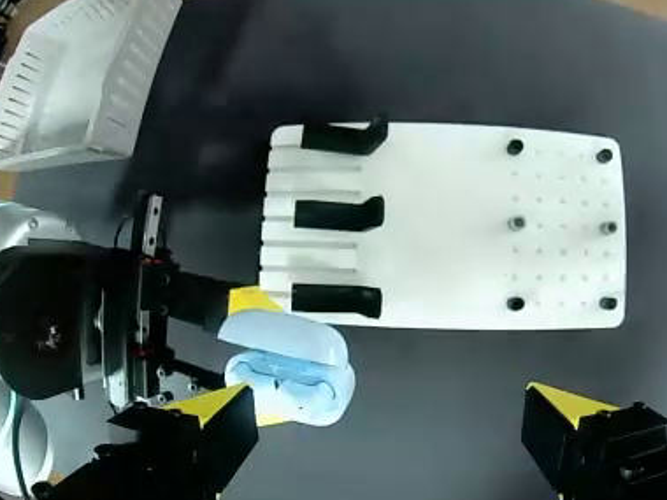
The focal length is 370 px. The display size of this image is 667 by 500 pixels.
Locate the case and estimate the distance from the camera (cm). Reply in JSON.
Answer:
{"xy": [288, 371], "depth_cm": 13.3}

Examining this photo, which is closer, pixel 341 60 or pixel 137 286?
pixel 137 286

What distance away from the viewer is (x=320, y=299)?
0.262 metres

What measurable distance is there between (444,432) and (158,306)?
0.229m

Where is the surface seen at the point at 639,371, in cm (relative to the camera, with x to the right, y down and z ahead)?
(25.4, 10.4, 22.2)

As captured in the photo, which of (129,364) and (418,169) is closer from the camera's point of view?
(129,364)

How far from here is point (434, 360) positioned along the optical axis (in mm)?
267

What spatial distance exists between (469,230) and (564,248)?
0.077 meters

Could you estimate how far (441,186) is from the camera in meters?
0.270

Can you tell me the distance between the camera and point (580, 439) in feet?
0.190

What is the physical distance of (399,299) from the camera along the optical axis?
272 mm

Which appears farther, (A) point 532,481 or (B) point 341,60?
(B) point 341,60

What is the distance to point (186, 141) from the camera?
0.339 metres

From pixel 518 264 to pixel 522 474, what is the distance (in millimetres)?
182

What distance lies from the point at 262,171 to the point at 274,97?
0.234 ft

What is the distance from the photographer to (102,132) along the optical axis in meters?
0.301

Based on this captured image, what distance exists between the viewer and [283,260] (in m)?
0.295

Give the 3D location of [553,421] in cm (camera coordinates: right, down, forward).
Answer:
(5.3, 4.3, 7.3)
